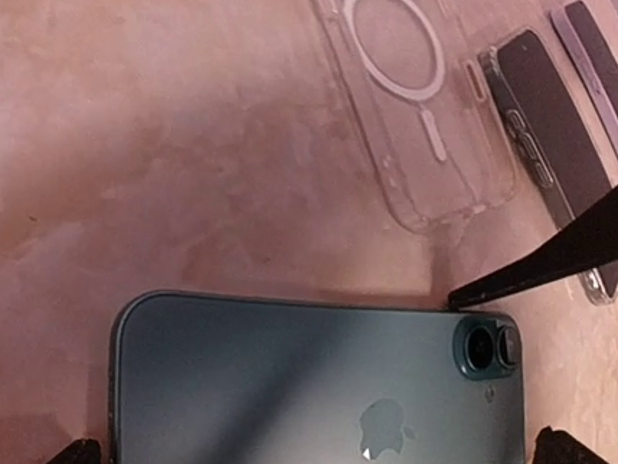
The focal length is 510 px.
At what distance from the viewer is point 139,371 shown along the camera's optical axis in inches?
4.02

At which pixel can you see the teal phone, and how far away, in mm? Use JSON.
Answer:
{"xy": [311, 428], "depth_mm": 122}

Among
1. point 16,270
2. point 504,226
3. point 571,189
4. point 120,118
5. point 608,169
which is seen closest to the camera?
point 16,270

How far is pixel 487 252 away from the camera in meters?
0.195

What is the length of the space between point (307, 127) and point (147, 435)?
0.328ft

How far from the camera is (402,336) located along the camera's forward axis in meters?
0.145

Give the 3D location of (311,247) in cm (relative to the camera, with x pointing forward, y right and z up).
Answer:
(14.6, 0.1, -0.4)

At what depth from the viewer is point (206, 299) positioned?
0.379 ft

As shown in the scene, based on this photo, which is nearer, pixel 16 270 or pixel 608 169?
pixel 16 270

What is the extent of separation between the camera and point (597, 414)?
0.227m

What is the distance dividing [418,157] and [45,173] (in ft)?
0.417

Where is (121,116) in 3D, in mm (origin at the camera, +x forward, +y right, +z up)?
(121, -48, 29)

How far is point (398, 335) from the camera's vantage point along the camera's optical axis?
0.144 m

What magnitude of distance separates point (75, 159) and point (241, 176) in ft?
0.148

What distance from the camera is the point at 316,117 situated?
15.8cm

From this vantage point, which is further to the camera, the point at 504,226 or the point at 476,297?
the point at 504,226

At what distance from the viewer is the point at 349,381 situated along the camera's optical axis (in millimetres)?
131

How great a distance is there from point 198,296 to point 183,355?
14 mm

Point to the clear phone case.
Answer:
(405,68)
